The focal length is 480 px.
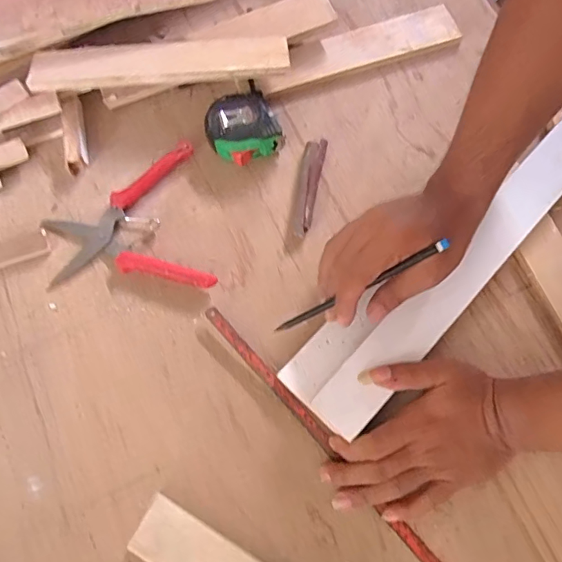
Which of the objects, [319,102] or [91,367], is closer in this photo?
[91,367]

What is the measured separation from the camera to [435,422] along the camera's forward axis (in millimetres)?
393

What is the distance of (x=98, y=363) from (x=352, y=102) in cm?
38.4

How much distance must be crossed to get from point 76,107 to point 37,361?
25.8 cm

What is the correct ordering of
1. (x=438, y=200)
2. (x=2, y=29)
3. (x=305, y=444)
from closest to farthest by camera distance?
(x=438, y=200), (x=305, y=444), (x=2, y=29)

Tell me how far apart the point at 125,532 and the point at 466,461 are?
11.52 inches

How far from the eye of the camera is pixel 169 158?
492mm

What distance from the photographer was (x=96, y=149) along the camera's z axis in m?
0.504

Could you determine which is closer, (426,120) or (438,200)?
(438,200)

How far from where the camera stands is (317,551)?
0.404 metres

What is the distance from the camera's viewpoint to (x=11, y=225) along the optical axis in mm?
481

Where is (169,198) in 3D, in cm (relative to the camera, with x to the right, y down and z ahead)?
(-11.5, -8.5, 49.5)

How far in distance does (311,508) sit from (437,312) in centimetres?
20.3

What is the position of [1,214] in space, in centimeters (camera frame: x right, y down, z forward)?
(-28.2, -6.7, 48.5)

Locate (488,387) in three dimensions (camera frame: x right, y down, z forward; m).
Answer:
(0.174, 0.089, 0.403)

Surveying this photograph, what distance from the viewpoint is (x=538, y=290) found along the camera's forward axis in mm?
471

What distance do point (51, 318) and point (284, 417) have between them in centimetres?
24.0

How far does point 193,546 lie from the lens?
1.298 ft

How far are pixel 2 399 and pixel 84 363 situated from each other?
76mm

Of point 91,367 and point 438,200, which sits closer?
point 438,200

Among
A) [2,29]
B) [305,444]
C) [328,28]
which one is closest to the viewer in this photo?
[305,444]

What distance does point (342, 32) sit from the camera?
1.792 feet

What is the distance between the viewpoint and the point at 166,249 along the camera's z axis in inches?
18.72
